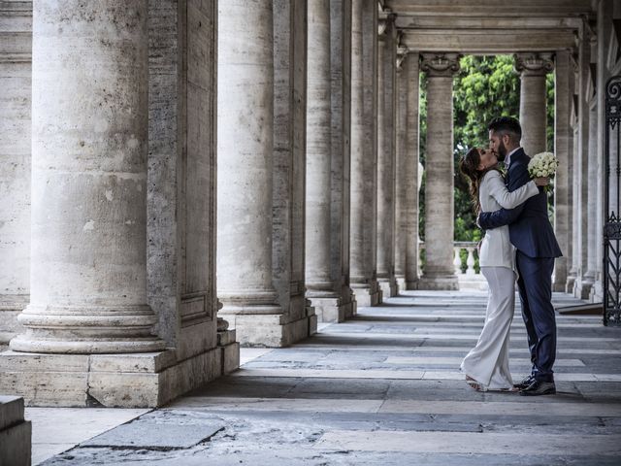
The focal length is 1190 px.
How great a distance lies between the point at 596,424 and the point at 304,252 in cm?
1348

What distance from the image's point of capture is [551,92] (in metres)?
79.6

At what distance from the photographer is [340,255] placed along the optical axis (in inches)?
1214

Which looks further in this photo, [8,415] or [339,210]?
[339,210]

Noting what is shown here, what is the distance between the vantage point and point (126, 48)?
529 inches

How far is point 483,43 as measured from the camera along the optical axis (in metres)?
55.6

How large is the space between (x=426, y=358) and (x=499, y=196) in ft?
18.5

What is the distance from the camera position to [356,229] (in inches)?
1460

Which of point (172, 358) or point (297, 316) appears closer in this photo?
point (172, 358)

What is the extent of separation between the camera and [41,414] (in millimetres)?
12477

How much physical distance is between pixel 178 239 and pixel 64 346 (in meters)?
2.26

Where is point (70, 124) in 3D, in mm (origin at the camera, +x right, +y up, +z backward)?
(-2680, 1207, -13227)

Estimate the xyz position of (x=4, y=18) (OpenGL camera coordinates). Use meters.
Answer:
(-4.18, 2.92, -16.19)

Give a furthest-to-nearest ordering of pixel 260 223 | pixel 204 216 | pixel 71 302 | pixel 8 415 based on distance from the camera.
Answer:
pixel 260 223, pixel 204 216, pixel 71 302, pixel 8 415

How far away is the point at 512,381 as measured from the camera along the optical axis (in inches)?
627

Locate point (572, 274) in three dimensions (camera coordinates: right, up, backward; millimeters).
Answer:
(11660, -1832, -52656)

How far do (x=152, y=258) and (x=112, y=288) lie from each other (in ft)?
3.94

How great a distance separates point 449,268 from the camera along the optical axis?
183 feet

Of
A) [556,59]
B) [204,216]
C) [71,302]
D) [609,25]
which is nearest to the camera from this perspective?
[71,302]

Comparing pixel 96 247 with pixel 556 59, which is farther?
pixel 556 59

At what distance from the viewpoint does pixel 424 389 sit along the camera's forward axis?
15148mm

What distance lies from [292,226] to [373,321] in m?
7.06

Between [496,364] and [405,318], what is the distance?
17.1 m
